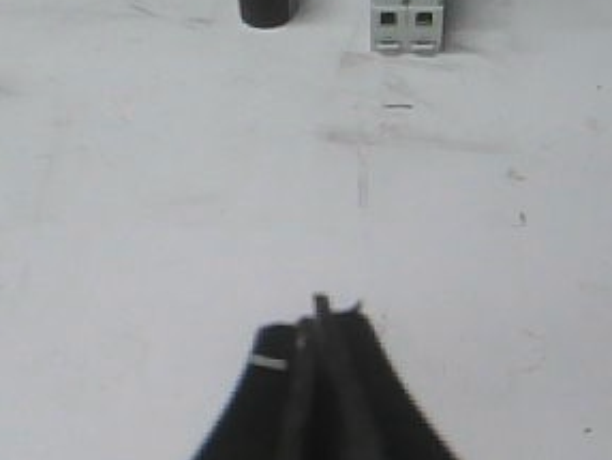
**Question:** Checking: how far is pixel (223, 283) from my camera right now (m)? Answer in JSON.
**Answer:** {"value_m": 0.427}

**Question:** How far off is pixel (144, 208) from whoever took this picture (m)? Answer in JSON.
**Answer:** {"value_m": 0.456}

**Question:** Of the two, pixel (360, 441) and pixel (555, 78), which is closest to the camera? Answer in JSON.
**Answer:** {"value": "pixel (360, 441)"}

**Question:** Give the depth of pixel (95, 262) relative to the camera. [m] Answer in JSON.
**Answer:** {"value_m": 0.437}

